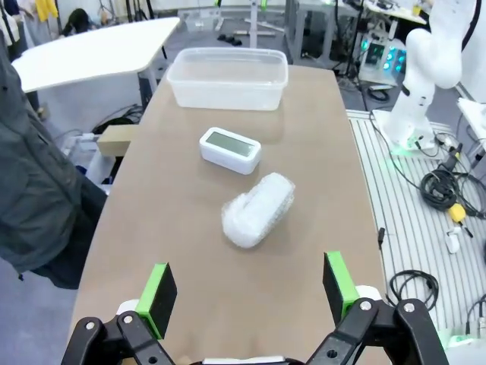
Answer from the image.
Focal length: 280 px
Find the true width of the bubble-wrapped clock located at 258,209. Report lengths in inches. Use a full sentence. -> Edge to edge, the bubble-wrapped clock located at 258,209 spans 3.2 inches.
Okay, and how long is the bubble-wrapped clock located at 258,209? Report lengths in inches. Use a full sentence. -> The maximum extent of the bubble-wrapped clock located at 258,209 is roughly 6.3 inches.
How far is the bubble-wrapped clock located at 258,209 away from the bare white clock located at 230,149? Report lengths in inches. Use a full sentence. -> The distance from the bubble-wrapped clock located at 258,209 to the bare white clock located at 230,149 is 7.4 inches.
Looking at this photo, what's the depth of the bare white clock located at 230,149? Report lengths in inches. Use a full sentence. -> The z-distance from the camera to the bare white clock located at 230,149 is 23.9 inches.
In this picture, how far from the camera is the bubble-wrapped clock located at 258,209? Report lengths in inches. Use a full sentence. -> Along the camera's viewing axis, the bubble-wrapped clock located at 258,209 is 18.8 inches out.
